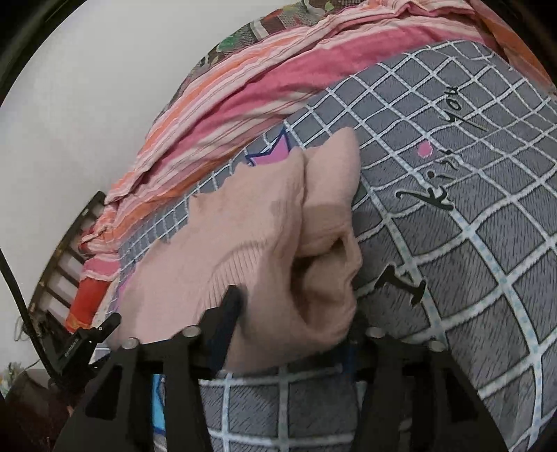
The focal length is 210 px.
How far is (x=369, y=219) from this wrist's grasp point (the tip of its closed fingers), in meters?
0.08

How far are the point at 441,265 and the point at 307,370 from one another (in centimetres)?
8.8

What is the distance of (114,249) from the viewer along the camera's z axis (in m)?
0.66

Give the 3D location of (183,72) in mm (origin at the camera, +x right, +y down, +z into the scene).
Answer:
(-296, -489, 447)

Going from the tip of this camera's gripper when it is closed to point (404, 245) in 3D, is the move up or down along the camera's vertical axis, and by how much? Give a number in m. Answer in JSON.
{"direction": "up", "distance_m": 0.032}

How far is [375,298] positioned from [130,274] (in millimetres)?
585

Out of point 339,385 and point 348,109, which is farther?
point 348,109

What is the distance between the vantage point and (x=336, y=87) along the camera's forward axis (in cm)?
24.5

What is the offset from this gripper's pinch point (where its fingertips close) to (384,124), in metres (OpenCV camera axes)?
(0.113, -0.163, 0.068)

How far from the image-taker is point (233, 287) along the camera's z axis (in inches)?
4.48

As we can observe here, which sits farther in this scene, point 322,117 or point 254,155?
point 254,155

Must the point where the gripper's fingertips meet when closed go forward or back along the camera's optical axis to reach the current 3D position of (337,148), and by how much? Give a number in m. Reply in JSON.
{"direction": "forward", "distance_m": 0.035}

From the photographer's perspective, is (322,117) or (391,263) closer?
(391,263)

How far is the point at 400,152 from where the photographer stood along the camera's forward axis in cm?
16.9

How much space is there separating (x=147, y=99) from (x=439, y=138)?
32.46 inches

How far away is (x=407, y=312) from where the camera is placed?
0.09 metres

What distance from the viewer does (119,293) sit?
445 millimetres

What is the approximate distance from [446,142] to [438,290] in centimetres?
14.6

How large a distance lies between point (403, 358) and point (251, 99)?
14.81 inches

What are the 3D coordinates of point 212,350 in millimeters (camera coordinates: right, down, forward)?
(-27, 43, 70)

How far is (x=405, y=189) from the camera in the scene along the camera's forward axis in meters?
0.14

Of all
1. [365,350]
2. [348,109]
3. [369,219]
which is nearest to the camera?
[365,350]

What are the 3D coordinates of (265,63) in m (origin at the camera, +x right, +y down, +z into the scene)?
(-0.028, -0.281, 0.262)

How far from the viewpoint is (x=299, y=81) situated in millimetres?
263

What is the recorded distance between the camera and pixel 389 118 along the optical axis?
0.20 m

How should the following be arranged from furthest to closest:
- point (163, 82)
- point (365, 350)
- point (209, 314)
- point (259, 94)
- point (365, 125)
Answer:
1. point (163, 82)
2. point (259, 94)
3. point (365, 125)
4. point (209, 314)
5. point (365, 350)

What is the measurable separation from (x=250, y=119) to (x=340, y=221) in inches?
11.48
